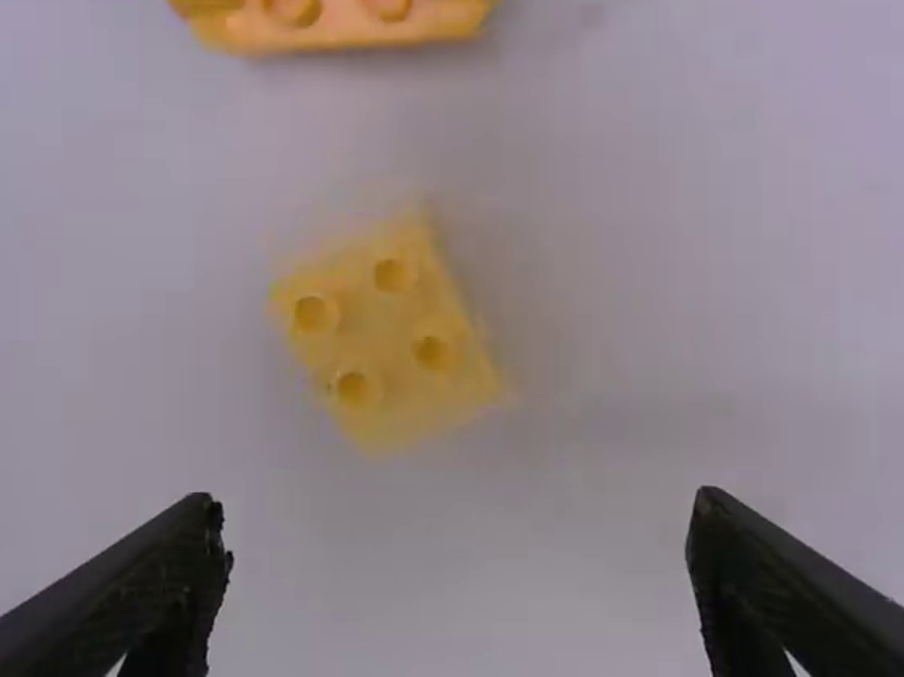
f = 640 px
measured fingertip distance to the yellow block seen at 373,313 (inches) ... 1.6
